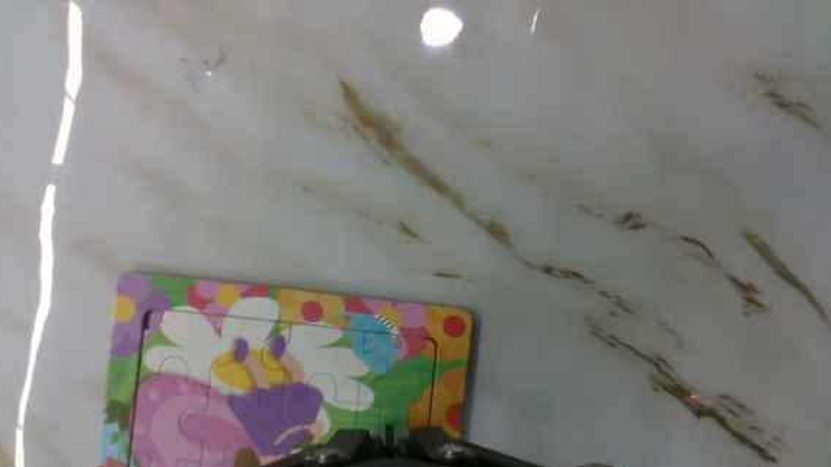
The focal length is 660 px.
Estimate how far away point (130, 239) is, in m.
0.28
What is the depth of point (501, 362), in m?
0.27
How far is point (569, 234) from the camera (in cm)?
26.7
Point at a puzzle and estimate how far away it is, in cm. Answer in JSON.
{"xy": [256, 365], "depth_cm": 27.0}
